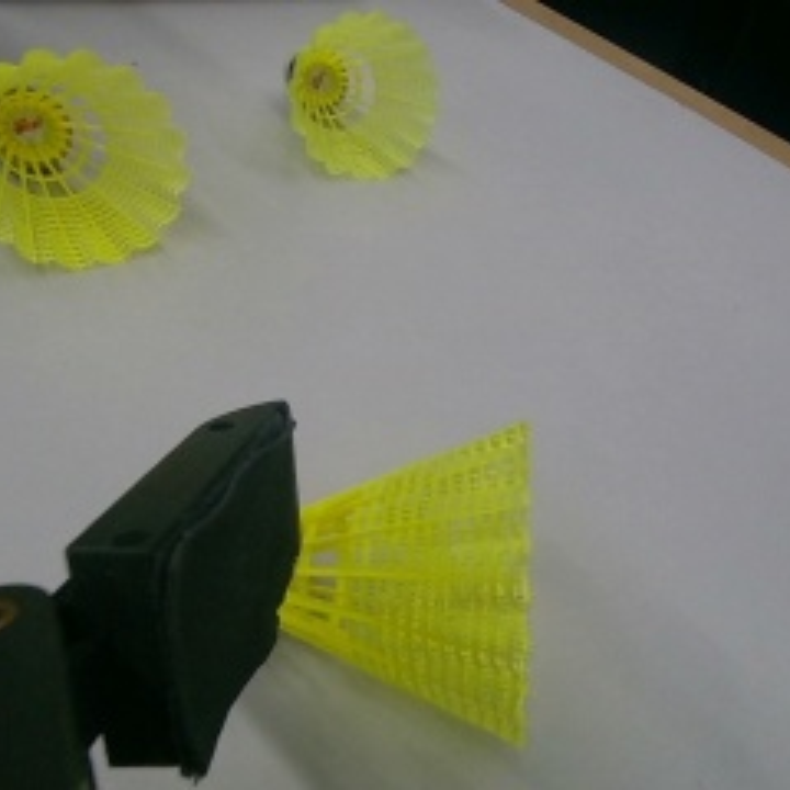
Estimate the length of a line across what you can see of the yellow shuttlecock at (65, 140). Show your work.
True size ~ 6.2 cm
Opposite edges: (65, 57), (65, 268)
Apparent size = 268 - 57 = 211 px
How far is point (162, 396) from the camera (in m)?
0.200
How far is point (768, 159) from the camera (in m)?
0.432
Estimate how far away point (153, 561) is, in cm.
6.2
